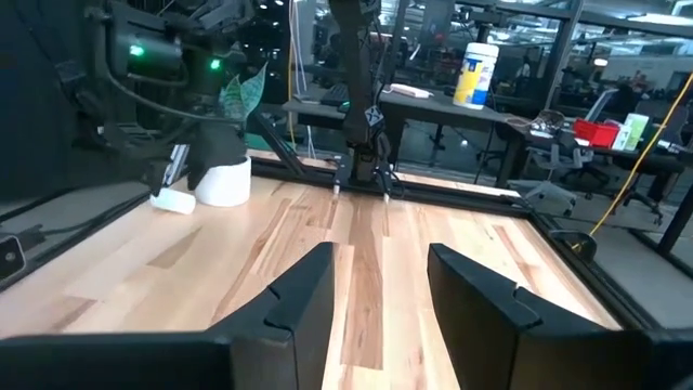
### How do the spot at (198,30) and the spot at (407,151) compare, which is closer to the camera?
The spot at (198,30)

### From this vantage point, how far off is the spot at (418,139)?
386.0 cm

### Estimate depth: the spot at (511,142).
268.4 cm

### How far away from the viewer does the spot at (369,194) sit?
75.7 cm

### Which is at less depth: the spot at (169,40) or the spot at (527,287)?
The spot at (169,40)

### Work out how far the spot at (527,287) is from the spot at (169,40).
56.5 cm

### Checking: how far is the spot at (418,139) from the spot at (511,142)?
129.5 cm

